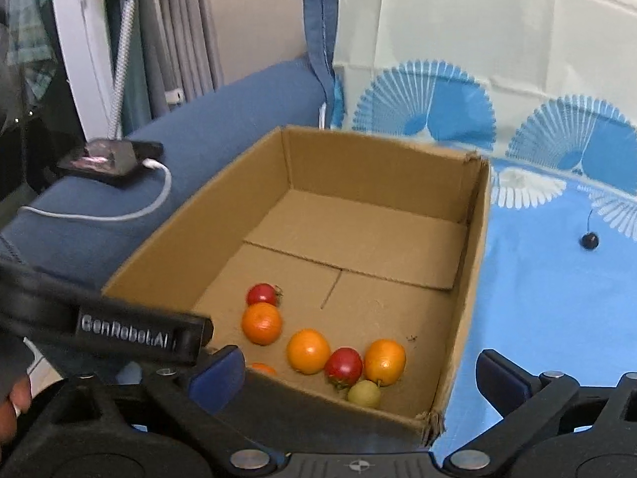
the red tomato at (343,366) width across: 33mm
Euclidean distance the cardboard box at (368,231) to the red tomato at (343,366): 213mm
